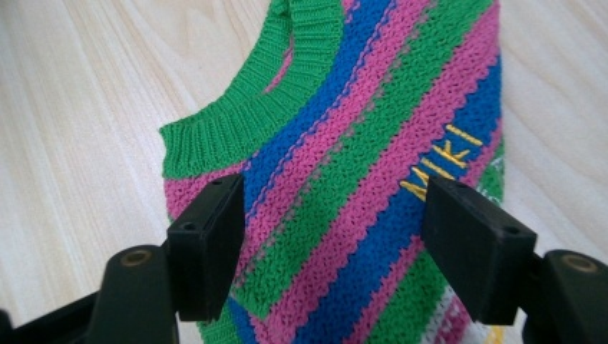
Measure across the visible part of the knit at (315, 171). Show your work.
Real span ≈ 12.6 cm
Edge pixels: (164, 171), (502, 171)
Apparent span = 502 - 164 = 338 px
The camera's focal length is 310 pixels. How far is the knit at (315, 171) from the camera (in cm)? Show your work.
Distance = focal length · real span / apparent span = 310 · 12.6 / 338 = 11.6 cm
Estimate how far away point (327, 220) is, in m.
0.12
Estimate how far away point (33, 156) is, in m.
0.16
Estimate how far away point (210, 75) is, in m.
0.16
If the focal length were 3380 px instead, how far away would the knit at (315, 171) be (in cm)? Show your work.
Distance = focal length · real span / apparent span = 3380 · 12.6 / 338 = 126.0 cm
